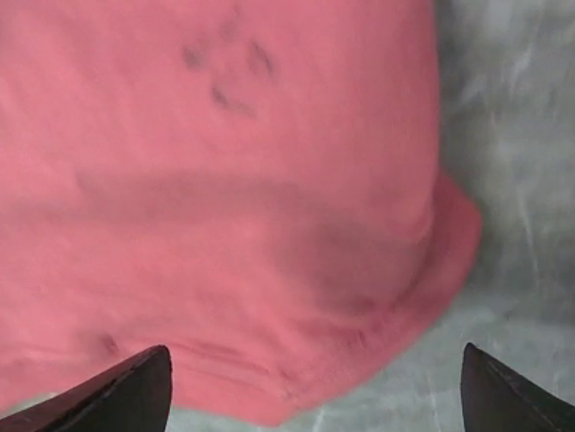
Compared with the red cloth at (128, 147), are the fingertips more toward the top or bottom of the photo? bottom
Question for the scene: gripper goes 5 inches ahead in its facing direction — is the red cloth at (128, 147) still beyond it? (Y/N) N
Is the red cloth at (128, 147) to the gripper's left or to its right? left
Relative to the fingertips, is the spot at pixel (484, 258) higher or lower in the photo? higher
